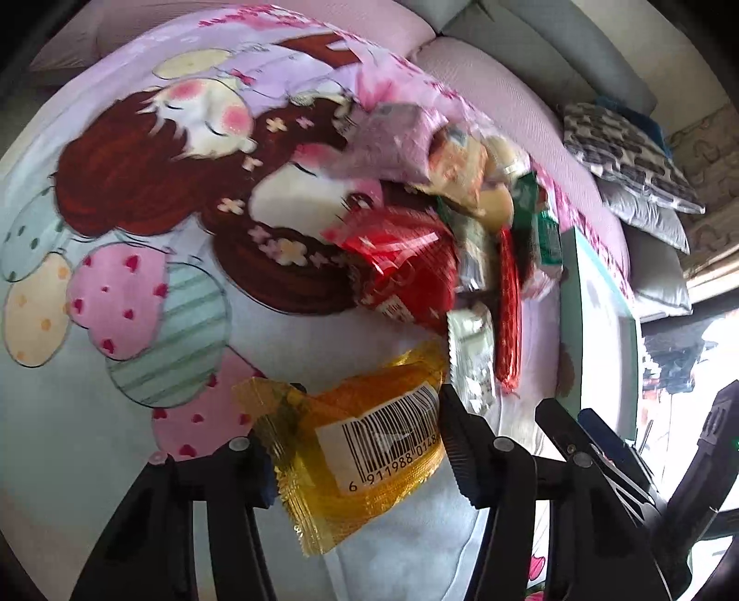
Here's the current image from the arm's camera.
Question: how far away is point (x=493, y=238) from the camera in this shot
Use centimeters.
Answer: 19.3 centimeters

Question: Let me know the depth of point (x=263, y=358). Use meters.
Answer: 0.126 meters

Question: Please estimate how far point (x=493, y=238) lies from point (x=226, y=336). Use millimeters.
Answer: 189 millimeters

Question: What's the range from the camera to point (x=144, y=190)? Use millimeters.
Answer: 108 millimeters

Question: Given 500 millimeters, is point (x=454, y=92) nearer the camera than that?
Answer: yep

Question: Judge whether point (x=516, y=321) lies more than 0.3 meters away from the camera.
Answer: nope

